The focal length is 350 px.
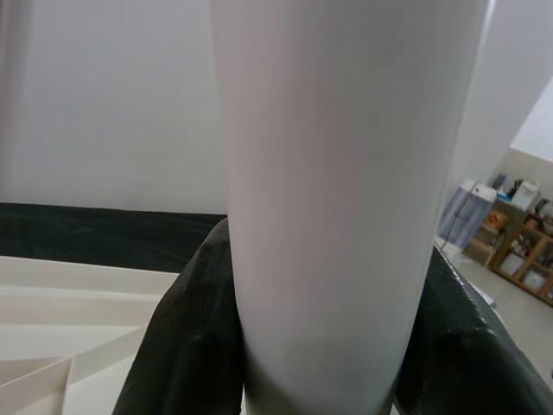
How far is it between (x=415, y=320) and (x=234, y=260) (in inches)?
1.28

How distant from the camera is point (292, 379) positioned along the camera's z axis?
0.192 feet

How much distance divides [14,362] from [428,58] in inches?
13.81

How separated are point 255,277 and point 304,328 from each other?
11 millimetres

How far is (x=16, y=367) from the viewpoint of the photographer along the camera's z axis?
0.27 m

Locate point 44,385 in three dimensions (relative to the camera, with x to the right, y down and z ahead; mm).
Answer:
(-180, 135, 267)

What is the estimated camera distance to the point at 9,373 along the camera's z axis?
10.43 inches

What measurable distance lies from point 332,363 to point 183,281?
0.095ft

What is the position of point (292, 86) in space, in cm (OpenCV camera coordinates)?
(0.2, -1.8, 5.2)

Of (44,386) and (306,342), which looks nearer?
(306,342)

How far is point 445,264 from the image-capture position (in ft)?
0.22

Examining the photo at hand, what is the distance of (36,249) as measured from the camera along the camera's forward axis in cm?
44.2

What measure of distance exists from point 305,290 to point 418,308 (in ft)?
0.07

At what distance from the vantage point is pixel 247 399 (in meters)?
0.07

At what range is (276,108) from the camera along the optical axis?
0.177ft

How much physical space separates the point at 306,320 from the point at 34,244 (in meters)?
0.51

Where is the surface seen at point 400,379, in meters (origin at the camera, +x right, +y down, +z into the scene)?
(0.022, 0.031, 0.064)

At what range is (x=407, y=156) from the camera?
0.06 meters

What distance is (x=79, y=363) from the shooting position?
291 mm

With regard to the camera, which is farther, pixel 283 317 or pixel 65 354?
pixel 65 354
